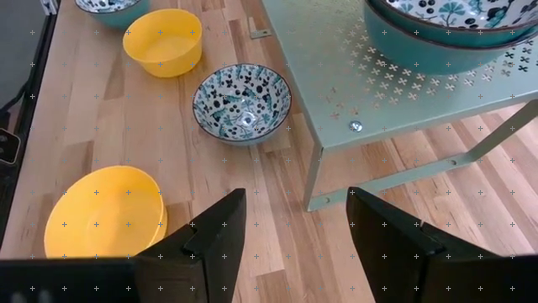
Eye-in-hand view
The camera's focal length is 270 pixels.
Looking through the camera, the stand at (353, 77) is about two hundred twenty millimetres away.
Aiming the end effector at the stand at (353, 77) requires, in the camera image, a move up.
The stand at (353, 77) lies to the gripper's right.
